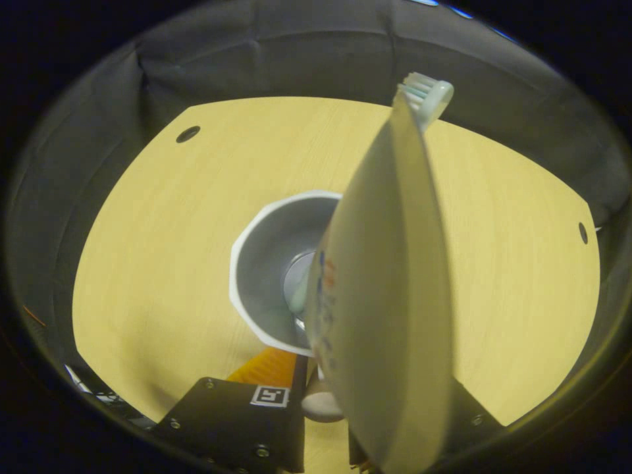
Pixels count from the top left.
* **point x=372, y=117 camera depth (inches):** 11.1
* **depth at point x=466, y=140 (inches):** 10.1
* **camera distance difference point x=343, y=110 vs point x=184, y=374 (inches):** 5.6
* **nearer of point x=303, y=203 and point x=291, y=194:** point x=303, y=203
